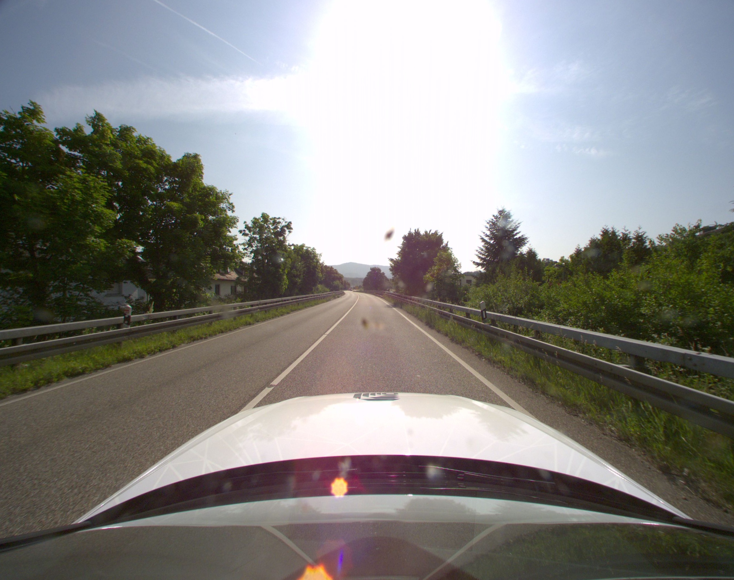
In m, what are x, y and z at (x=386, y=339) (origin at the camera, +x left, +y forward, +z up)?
(-0.44, 8.45, -1.55)

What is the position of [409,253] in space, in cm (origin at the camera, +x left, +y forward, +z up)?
(-399, 2945, 368)

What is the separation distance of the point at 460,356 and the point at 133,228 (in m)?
12.3

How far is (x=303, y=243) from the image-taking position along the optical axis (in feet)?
118

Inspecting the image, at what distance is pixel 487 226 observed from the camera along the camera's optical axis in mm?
44030

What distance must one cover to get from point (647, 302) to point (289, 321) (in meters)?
12.6

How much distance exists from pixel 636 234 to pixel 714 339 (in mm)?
18602

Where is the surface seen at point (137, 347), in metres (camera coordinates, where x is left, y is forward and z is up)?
(5.72, 6.68, -1.43)

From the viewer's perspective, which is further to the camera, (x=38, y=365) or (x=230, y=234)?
(x=230, y=234)

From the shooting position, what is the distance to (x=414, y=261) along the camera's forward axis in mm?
29634

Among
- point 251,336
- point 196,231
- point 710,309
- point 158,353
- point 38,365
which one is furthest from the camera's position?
point 196,231

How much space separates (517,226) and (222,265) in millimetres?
41805

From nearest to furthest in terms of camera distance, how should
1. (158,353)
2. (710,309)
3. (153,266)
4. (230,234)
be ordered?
(710,309), (158,353), (153,266), (230,234)

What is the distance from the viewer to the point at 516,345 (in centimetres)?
536

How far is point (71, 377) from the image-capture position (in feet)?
16.9

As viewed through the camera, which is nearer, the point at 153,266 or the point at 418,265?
the point at 153,266

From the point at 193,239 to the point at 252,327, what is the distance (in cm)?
498

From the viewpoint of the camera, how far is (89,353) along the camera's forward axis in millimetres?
5723

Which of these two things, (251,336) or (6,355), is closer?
(6,355)

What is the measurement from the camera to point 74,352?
6128 mm

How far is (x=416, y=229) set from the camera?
29809 mm

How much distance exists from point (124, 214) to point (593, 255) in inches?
1038

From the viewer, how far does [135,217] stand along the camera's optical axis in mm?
10266
